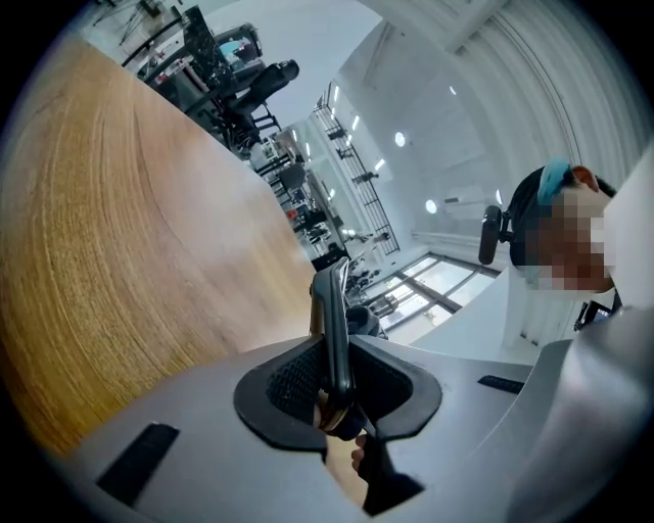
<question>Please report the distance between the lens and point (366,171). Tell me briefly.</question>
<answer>In camera coordinates, point (366,171) has a depth of 6.02 m.</answer>
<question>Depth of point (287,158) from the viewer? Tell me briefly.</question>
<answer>Along the camera's viewing axis, point (287,158) is 2.62 m out.</answer>
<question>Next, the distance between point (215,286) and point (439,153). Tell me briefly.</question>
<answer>Point (215,286) and point (439,153) are 6.30 m apart.</answer>
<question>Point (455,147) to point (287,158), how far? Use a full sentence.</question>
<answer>Taking depth into account, point (455,147) and point (287,158) are 4.78 m apart.</answer>
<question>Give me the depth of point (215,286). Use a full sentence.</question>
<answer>From the look of it, point (215,286) is 0.14 m from the camera.</answer>
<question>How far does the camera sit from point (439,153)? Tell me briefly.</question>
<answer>The camera depth at point (439,153) is 3.85 m.</answer>
